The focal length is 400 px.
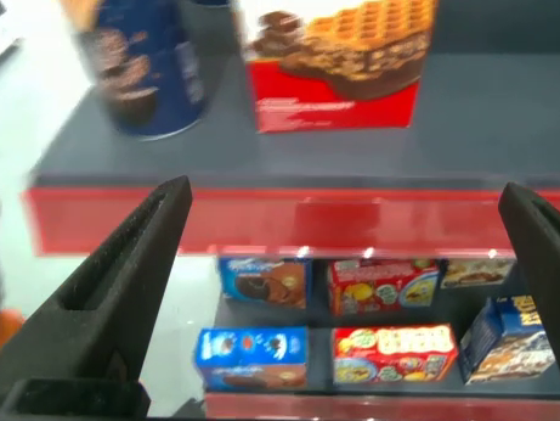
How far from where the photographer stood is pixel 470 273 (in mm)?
522

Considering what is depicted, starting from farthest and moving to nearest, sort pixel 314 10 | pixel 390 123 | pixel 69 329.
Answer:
1. pixel 390 123
2. pixel 314 10
3. pixel 69 329

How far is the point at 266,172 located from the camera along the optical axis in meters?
0.215

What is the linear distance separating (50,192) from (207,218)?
0.085 metres

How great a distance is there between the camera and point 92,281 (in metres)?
0.090

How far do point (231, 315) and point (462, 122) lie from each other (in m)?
0.410

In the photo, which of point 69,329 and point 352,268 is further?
point 352,268

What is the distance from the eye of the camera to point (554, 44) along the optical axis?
0.275 metres

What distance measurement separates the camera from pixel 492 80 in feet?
0.829

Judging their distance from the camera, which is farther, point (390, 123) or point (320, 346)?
point (320, 346)

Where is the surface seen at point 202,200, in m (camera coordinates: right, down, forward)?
(-0.041, -0.005, 0.216)

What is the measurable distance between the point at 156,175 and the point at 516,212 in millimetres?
176

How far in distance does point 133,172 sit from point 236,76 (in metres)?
0.103

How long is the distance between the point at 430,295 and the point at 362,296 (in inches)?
3.67

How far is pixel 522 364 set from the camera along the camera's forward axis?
42.8cm

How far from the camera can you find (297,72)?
0.207 m

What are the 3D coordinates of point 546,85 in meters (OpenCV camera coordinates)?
(0.173, -0.081, 0.245)

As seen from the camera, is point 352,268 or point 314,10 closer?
point 314,10

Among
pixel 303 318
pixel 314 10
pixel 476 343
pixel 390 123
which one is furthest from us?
pixel 303 318

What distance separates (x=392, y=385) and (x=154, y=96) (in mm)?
422

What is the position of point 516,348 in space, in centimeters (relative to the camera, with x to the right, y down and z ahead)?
(25.1, 14.6, 39.8)

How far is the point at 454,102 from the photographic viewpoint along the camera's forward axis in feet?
0.790

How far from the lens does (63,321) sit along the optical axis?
79 millimetres
